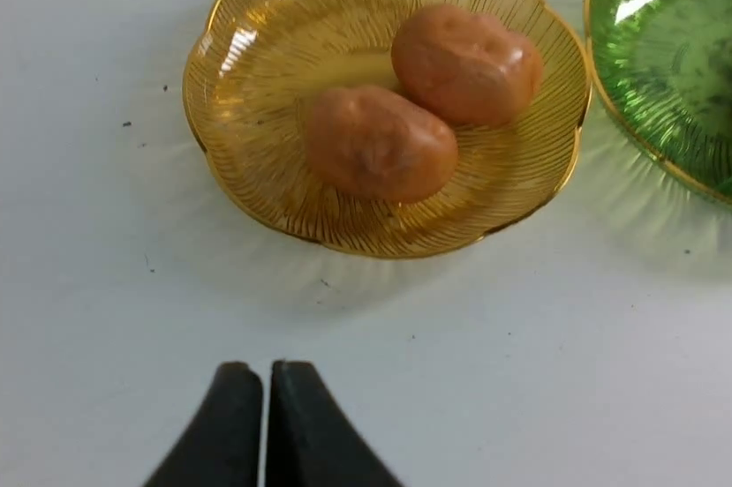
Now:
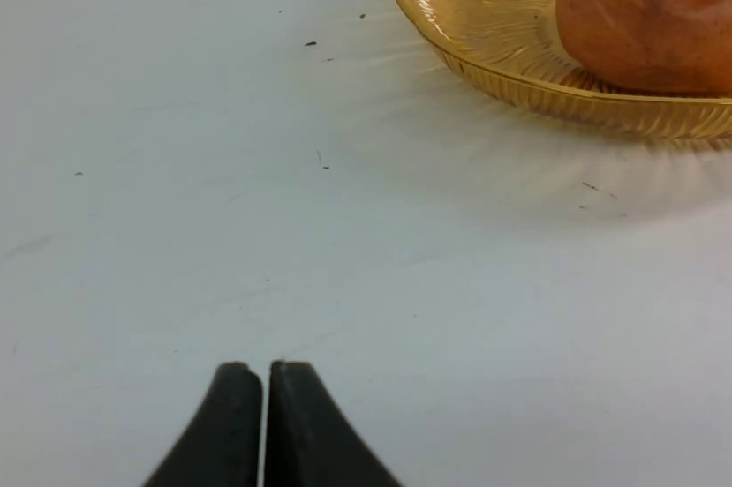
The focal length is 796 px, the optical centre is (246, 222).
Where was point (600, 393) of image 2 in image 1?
hidden
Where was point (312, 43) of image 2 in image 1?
[127, 124]
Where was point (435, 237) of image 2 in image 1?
[227, 335]
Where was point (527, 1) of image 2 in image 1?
[290, 81]
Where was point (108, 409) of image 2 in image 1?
out of view
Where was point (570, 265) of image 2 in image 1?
[309, 355]
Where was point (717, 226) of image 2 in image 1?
[397, 314]
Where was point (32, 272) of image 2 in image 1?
out of view
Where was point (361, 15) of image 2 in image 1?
[163, 86]
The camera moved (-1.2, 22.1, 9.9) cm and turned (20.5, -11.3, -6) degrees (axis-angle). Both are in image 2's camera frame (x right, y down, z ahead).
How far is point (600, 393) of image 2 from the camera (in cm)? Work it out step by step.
In image 1: hidden, so can't triangulate
Depth by eye ≈ 24.6 cm
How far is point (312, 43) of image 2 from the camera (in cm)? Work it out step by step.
In image 1: (127, 124)
Lens distortion: small
Without the rotation = (127, 124) rotated by (-20.5, 11.3, 6) degrees = (281, 409)
Parallax in y = 409 - 43 = 366 px
Pixels from centre = 409 - 222 = 187 px
Depth = (focal length × move down - pixels from centre × move ahead) / parallax = (796 × 22.1 - 187 × 9.9) / 366 = (17591.6 - 1851.3) / 366 = 15740.3 / 366 = 43.0 cm
